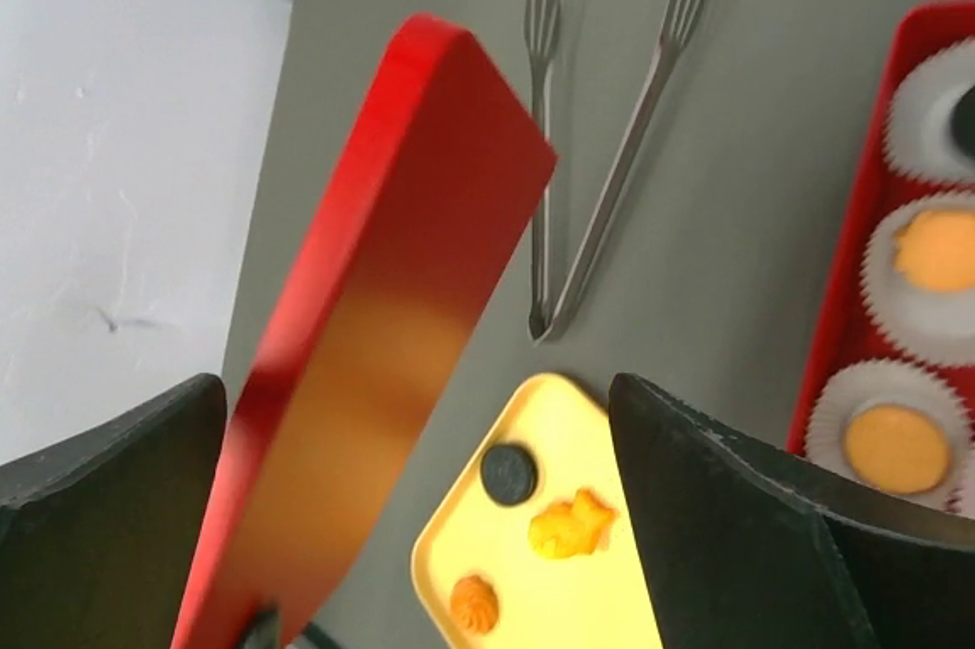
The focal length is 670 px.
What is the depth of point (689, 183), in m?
0.43
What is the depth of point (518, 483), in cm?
48.1
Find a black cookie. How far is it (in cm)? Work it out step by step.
Pixel: (509, 470)
Edge pixels: (508, 443), (508, 505)
Size in the image = 505 - 443 = 62 px
True size ≈ 4.5 cm
Depth = focal length * true size / size in the image = 670 * 4.5 / 62 = 48.6 cm
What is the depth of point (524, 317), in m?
0.51
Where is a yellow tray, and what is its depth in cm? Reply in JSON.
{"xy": [573, 634], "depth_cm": 44.7}
